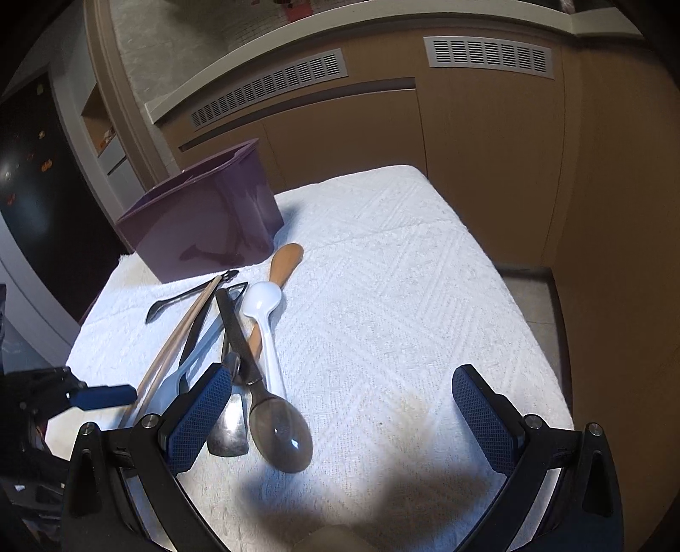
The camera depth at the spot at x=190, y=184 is 18.4 cm.
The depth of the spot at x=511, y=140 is 44.6 cm.
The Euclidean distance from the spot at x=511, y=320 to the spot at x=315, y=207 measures 24.4 cm.
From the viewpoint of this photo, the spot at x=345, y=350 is 16.4 cm away.
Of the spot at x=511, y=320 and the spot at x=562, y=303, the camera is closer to the spot at x=511, y=320.
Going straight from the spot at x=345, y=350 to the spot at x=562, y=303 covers 75.2 cm.
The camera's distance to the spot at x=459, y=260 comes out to 19.2 cm.
